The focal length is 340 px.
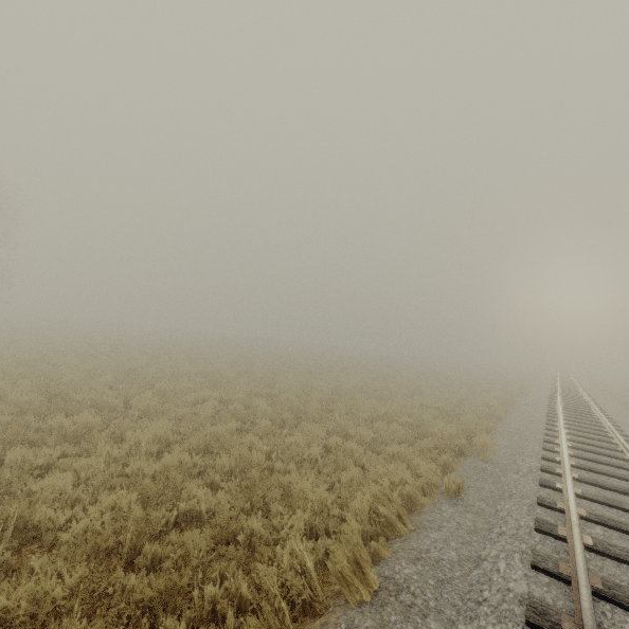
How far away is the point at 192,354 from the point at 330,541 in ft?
67.1

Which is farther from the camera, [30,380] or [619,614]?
[30,380]

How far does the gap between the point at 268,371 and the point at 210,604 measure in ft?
58.3

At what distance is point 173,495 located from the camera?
18.5 feet

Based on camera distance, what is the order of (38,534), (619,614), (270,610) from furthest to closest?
(38,534) > (619,614) > (270,610)

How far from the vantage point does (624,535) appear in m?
5.26

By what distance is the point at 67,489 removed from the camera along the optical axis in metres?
5.26

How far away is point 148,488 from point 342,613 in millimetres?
3460

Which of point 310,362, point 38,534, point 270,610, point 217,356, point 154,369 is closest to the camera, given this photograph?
point 270,610

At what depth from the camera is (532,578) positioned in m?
3.99

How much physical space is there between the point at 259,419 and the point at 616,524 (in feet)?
25.3

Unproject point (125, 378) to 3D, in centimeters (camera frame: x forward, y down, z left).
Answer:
(1414, 274, 794)

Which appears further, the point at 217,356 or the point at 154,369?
the point at 217,356

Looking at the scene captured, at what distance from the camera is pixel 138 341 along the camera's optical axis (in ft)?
97.0

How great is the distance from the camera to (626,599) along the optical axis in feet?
12.2

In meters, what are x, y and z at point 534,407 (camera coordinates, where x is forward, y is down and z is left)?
(18.01, 4.95, -11.57)

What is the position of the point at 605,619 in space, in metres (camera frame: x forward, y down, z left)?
(3.48, 3.12, -2.95)

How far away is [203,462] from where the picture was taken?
23.4ft

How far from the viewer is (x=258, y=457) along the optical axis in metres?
7.36

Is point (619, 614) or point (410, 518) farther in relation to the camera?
point (410, 518)

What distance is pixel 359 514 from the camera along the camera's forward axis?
536cm
